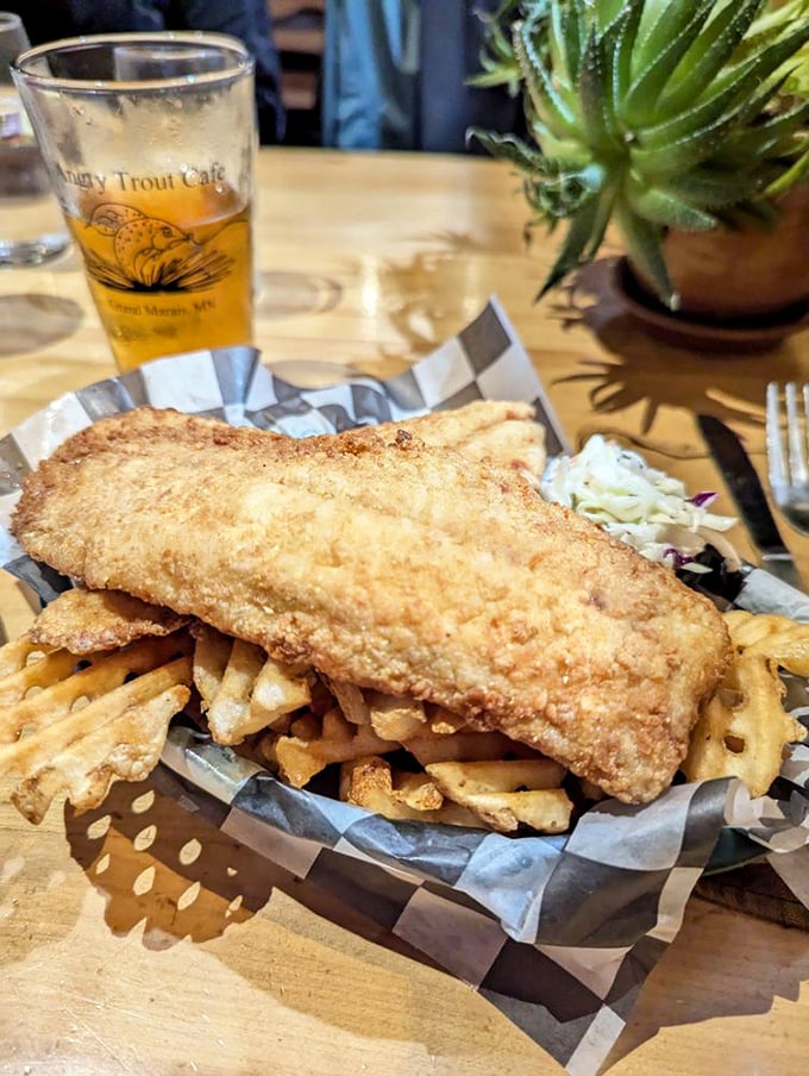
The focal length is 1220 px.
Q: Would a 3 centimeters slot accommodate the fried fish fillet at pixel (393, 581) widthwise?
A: no
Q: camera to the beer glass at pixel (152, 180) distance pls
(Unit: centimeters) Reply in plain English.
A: In this image, the depth of the beer glass at pixel (152, 180) is roughly 45.3 centimeters.
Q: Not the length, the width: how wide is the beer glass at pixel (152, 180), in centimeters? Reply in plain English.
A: Width-wise, the beer glass at pixel (152, 180) comes in at 7.5 centimeters.
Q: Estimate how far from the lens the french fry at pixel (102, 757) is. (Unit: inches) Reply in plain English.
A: The french fry at pixel (102, 757) has a depth from the camera of 12.4 inches.
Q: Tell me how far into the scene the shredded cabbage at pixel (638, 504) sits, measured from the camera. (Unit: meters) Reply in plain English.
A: The shredded cabbage at pixel (638, 504) appears at a camera distance of 0.409 meters.
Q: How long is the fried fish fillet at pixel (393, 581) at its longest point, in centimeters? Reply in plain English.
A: The estimated length of the fried fish fillet at pixel (393, 581) is 18.5 centimeters.
